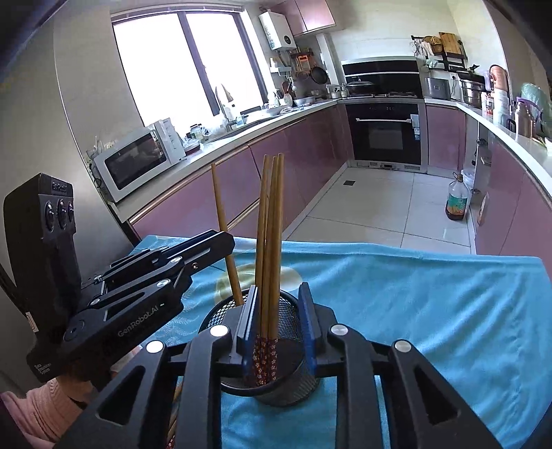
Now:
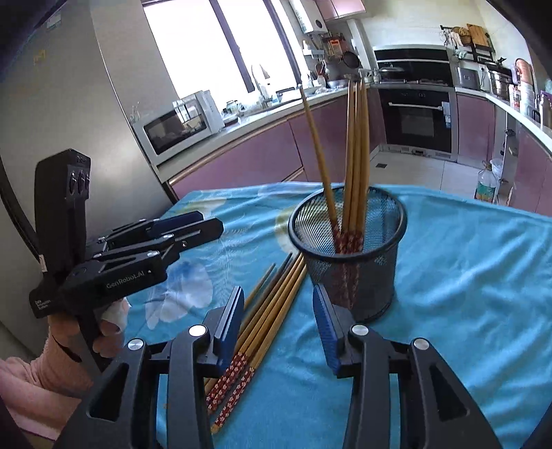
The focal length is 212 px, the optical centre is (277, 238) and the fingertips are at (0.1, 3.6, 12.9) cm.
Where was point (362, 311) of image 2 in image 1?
[278, 401]
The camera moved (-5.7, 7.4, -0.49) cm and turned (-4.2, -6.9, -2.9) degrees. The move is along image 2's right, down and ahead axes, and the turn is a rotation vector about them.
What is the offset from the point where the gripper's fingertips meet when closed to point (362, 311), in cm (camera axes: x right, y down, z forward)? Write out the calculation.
Match in image 1: (278, 401)
Lens distortion: too large to triangulate
Estimated depth ≈ 16.9 cm
Right of the camera ≈ 7.6 cm
Down from the camera ≈ 6.4 cm
From the fingertips = (right, down, depth) − fingertips = (7.6, 6.4, 16.9) − (0.1, 3.6, 12.9) = (7.5, 2.8, 4.0) cm
Between the fingers? no
